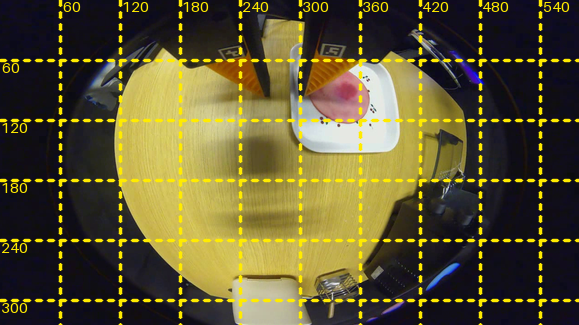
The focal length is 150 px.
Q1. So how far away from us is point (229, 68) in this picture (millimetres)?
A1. 80 millimetres

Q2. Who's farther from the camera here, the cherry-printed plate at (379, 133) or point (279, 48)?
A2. the cherry-printed plate at (379, 133)

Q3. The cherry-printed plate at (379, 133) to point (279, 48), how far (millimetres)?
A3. 189 millimetres

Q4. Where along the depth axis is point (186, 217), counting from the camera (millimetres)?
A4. 151 millimetres

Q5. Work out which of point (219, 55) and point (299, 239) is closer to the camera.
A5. point (219, 55)

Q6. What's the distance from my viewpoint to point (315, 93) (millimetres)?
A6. 153 millimetres

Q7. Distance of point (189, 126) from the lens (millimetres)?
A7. 136 millimetres

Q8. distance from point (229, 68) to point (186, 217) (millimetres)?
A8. 199 millimetres

